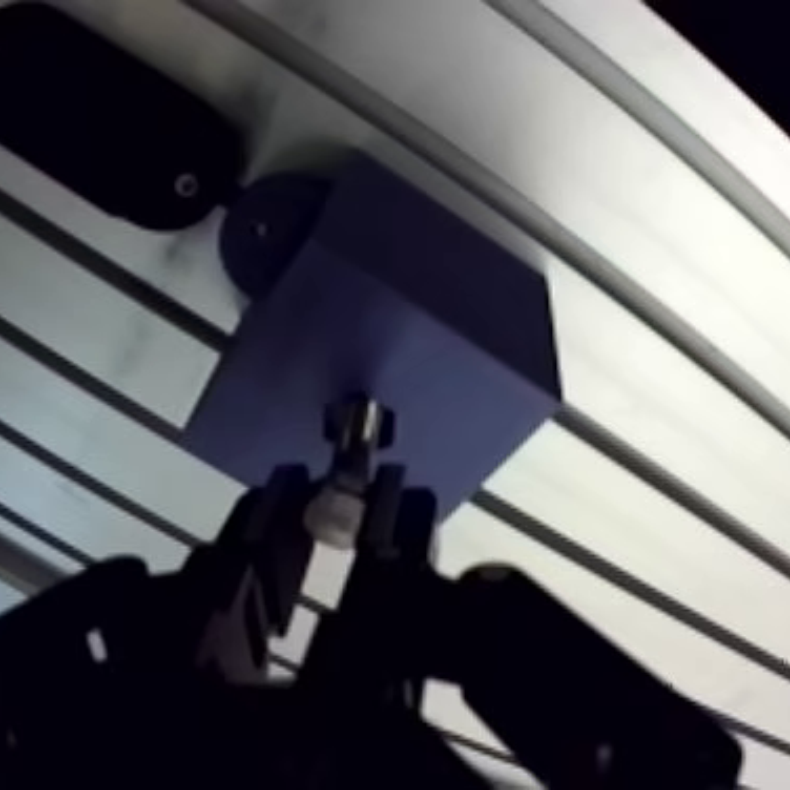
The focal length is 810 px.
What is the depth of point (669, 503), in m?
0.312
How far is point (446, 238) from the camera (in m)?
0.224
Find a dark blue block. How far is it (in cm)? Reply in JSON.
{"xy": [402, 316], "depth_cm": 18.6}
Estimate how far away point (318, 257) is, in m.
0.178
